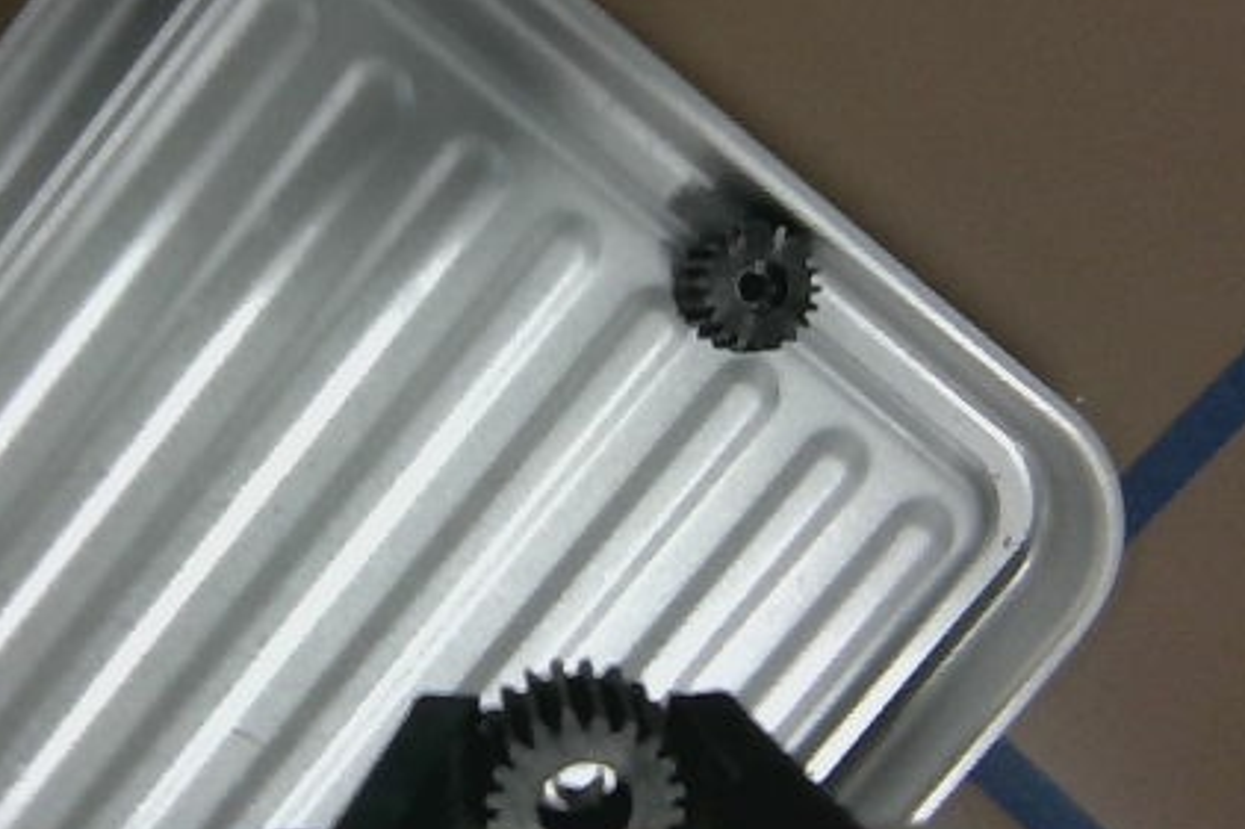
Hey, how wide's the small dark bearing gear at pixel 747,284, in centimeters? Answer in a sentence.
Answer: The real-world width of the small dark bearing gear at pixel 747,284 is close to 2.2cm.
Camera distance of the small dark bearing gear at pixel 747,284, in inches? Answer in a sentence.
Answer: From where the picture was taken, the small dark bearing gear at pixel 747,284 is about 8.9in away.
